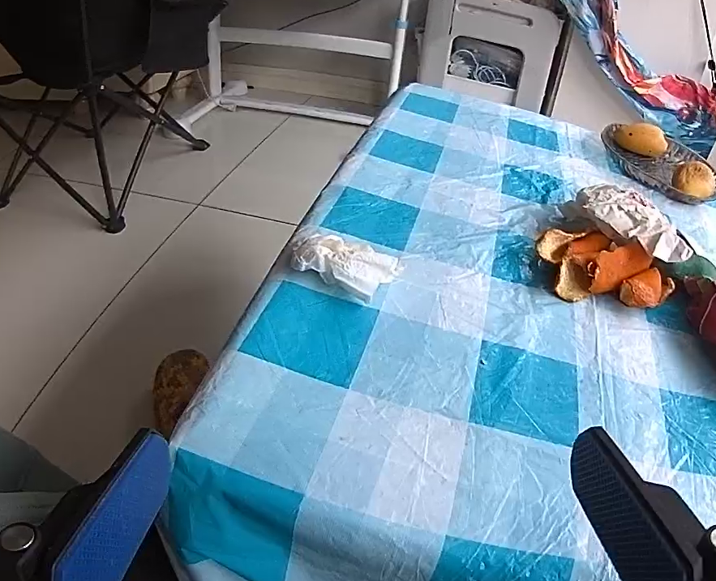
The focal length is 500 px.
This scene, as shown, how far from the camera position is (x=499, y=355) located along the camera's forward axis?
9.72 inches

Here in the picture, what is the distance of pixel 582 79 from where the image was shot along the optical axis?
1165 millimetres

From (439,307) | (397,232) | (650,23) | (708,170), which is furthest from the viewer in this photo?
(650,23)

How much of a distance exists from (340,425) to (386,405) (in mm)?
23

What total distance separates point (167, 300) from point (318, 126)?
0.81m

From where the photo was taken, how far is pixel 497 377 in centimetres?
23.6

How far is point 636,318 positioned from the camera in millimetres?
282

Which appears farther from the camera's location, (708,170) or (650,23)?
(650,23)

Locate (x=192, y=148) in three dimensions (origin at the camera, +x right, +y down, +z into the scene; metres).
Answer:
(-0.457, -0.391, 1.290)

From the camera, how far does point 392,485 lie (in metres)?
0.19

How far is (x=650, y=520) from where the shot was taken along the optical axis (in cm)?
7.1

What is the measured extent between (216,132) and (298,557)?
1.38 meters

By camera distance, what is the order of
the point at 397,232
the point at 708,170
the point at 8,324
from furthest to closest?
the point at 8,324 → the point at 708,170 → the point at 397,232

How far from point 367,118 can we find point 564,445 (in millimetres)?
1388

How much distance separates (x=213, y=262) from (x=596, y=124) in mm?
1069

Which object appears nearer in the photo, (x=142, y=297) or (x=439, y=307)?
(x=439, y=307)

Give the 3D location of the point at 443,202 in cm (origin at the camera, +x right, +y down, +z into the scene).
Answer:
(6.2, -6.4, 35.7)

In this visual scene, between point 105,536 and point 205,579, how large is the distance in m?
0.14

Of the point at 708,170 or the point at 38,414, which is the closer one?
the point at 708,170

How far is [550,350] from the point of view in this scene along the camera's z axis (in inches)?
9.97

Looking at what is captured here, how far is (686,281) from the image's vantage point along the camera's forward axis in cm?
28.4

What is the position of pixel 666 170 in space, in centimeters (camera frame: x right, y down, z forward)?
(34.1, -13.4, 46.7)

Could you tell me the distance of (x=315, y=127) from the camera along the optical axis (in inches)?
56.73
